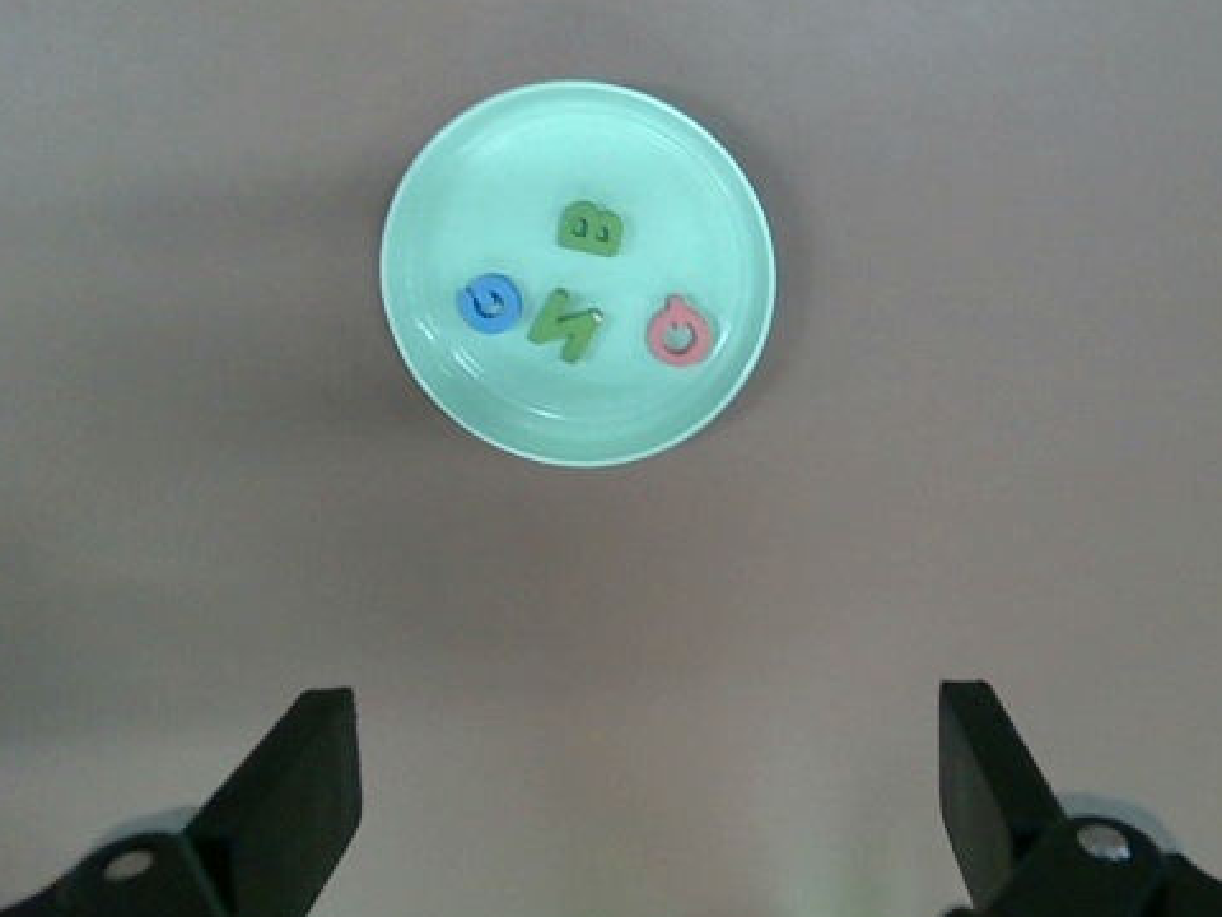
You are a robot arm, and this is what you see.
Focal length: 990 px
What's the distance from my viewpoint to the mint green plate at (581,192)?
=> about 50.7 cm
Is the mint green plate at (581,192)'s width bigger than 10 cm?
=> yes
